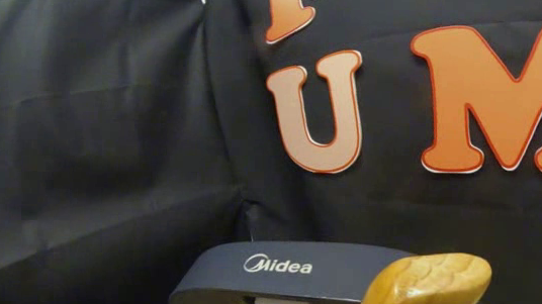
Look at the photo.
Which is farther from the spot the photo was taken from, the spot at (174, 181) or the spot at (325, 163)?
The spot at (174, 181)
Which of these is closer to the viewer: the spot at (215, 218) or the spot at (456, 295)?
The spot at (456, 295)
Let me know the depth of the spot at (529, 92).
About 38.3 cm
